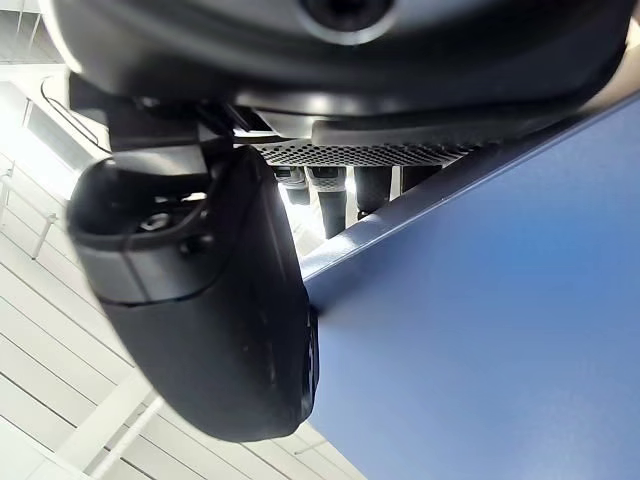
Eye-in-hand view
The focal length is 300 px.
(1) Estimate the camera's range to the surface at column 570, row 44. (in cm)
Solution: The depth of the surface at column 570, row 44 is 4.4 centimeters.
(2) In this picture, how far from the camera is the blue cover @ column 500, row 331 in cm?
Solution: The distance between the lens and the blue cover @ column 500, row 331 is 8.5 centimeters.
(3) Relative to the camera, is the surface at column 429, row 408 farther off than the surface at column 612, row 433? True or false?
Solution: True
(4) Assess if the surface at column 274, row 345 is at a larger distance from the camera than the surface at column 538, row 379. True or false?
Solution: False
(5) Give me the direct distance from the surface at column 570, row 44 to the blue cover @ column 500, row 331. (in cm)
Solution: Measured point to point, the surface at column 570, row 44 and the blue cover @ column 500, row 331 are 7.0 centimeters apart.
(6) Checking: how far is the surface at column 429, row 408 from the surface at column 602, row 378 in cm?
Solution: The distance of the surface at column 429, row 408 from the surface at column 602, row 378 is about 5.9 centimeters.
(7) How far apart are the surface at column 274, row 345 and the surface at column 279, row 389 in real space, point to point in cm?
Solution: The surface at column 274, row 345 and the surface at column 279, row 389 are 1.2 centimeters apart.
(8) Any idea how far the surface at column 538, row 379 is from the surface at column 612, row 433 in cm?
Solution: From the surface at column 538, row 379 to the surface at column 612, row 433 it is 2.3 centimeters.
